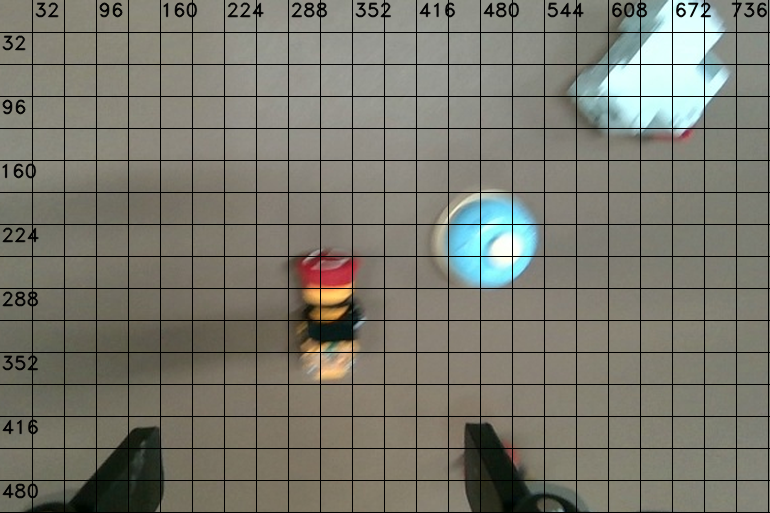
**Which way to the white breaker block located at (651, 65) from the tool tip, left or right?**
right

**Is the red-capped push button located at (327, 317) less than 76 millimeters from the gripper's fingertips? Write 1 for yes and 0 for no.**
0

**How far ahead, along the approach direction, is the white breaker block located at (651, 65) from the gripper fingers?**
163 millimeters

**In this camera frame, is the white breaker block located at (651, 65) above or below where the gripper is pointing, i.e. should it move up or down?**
up

